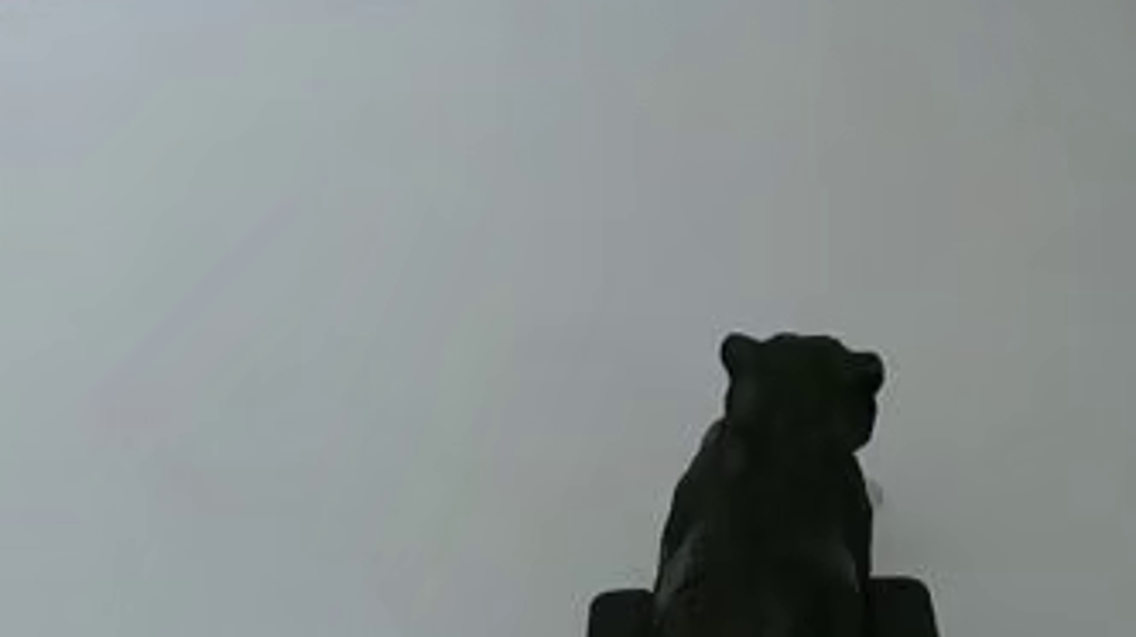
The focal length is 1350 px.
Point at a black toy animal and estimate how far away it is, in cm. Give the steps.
Location: (768, 535)
Endpoints: (658, 617), (859, 622)
Size in the image = sqrt((859 - 658)**2 + (622 - 617)**2) = 201 px
Real size ~ 2.3 cm
Depth = focal length * real size / size in the image = 1350 * 2.3 / 201 = 15.4 cm
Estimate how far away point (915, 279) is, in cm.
26.1
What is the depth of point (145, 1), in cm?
29.4
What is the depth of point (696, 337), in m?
0.248
